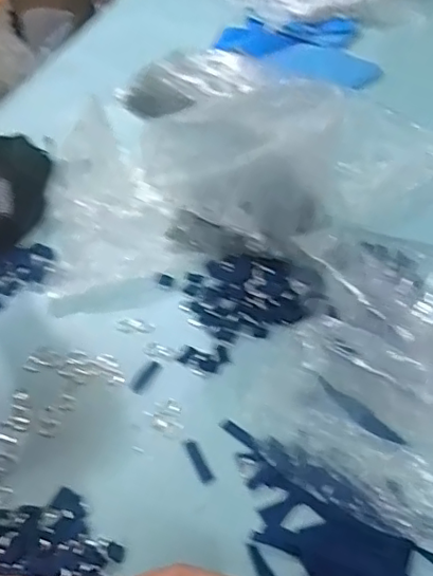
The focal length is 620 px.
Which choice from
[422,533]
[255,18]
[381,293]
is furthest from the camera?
[255,18]

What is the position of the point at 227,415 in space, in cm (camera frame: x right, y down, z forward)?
(1.0, 12.4, 59.0)

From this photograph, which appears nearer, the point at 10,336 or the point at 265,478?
the point at 265,478

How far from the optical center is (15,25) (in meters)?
2.058

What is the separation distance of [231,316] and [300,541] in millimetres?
262

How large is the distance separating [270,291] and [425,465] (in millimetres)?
290

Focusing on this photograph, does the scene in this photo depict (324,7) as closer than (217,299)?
No

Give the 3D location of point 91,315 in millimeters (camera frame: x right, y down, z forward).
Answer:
(-139, 31, 685)

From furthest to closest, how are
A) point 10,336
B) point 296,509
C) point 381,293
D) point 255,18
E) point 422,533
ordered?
1. point 255,18
2. point 10,336
3. point 381,293
4. point 296,509
5. point 422,533

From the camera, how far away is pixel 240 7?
4.192 feet

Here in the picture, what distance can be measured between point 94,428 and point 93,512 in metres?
0.084

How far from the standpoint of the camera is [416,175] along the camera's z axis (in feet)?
2.621

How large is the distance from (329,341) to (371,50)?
3.002 ft

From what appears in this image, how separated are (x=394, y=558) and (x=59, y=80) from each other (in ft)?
3.092

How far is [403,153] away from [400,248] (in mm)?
205

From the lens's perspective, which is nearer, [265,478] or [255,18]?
[265,478]

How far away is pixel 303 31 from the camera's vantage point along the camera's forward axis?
48.03 inches

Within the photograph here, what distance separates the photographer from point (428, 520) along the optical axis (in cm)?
45.4

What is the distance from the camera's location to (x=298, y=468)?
528mm

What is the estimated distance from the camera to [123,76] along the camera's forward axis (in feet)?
3.706

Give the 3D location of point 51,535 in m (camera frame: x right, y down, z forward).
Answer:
(-0.135, 0.203, 0.487)

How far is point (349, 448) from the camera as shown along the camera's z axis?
495 mm

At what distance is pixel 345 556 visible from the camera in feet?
1.579
